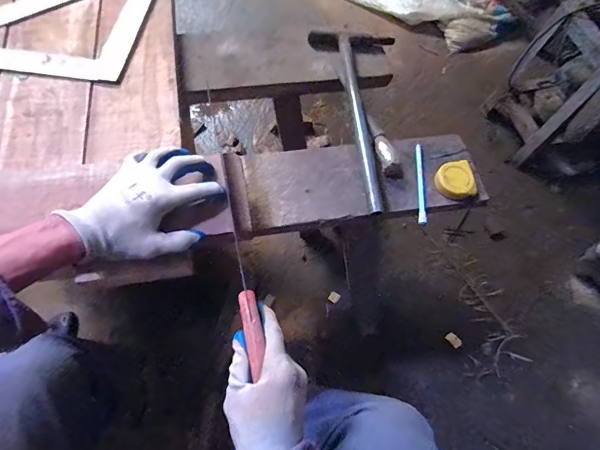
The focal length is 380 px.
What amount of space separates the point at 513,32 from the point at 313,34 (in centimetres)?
101.9

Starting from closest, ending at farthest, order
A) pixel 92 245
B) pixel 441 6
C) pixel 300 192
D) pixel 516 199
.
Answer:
pixel 92 245
pixel 300 192
pixel 516 199
pixel 441 6

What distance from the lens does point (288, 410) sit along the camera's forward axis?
353 mm

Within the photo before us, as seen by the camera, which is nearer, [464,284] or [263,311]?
[263,311]

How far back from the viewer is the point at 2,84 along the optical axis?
59.3 cm

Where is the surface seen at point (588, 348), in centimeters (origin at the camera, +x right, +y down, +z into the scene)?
(74.1, 31.7, 97.8)

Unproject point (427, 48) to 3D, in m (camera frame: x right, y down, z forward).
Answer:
(0.487, -0.673, 1.458)

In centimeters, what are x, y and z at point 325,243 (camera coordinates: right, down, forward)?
(7.0, 4.9, 103.9)

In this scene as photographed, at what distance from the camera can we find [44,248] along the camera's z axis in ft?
1.180

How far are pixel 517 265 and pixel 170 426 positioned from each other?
103.9 cm

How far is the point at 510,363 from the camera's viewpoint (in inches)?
37.45

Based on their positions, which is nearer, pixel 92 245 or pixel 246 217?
pixel 92 245

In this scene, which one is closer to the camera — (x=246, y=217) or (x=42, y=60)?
(x=246, y=217)

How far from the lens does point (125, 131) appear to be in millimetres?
562

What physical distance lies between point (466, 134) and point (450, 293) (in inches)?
24.88

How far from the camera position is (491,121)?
1272 mm

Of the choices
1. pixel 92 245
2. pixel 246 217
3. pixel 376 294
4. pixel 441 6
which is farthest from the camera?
pixel 441 6

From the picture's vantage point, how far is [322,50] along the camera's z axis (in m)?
0.713

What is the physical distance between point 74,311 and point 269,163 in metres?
0.682

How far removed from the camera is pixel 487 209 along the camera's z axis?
49.20 inches

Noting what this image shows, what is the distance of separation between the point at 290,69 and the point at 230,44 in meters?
0.130

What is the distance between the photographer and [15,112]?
0.567 m

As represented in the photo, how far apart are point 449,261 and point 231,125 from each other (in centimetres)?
78.8
